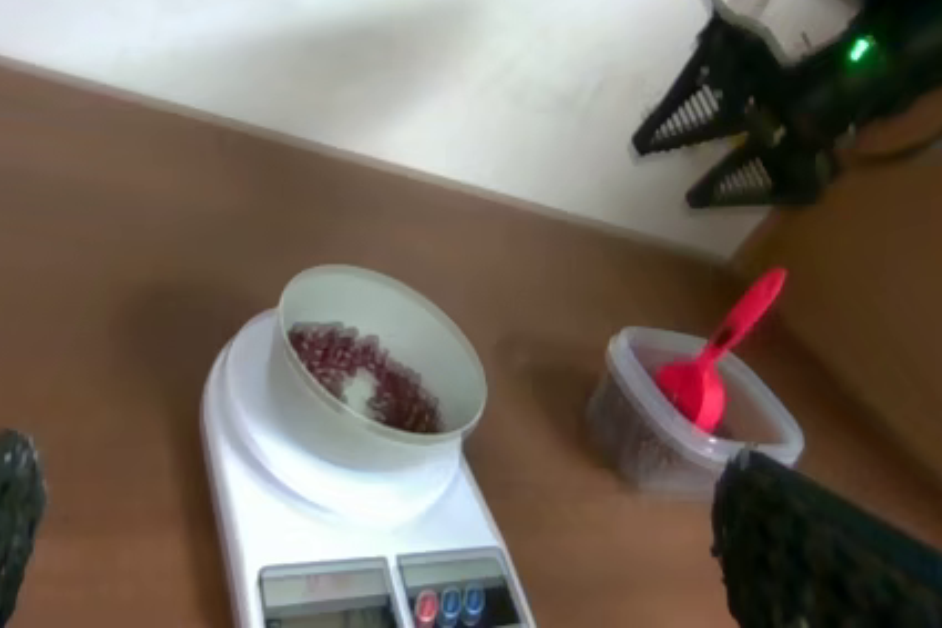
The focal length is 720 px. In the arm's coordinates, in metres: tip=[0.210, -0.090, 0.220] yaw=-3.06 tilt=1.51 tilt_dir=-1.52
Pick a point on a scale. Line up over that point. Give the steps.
Scale: pixel (357, 549)
Where the gripper would land: below the image
Gap right in the image: about 0.087 m
Gap up in the image: about 0.156 m
Image right, in the arm's axes = (cos(yaw), sin(yaw)) = (cos(-3.06), sin(-3.06)) = (-0.997, -0.082)
Image up, in the arm's axes = (-sin(yaw), cos(yaw)) = (0.082, -0.997)
Move = gap right * image right + gap up * image up = 0.087 * (-0.997, -0.082) + 0.156 * (0.082, -0.997) = (-0.074, -0.163) m
Goal = tip + move = (0.210, -0.090) + (-0.074, -0.163) = (0.136, -0.253) m
Distance to move = sqrt((-0.074)^2 + (-0.163)^2) = 0.179 m
Lined up already (within 0.02 m)? 0.179 >= 0.02, so no
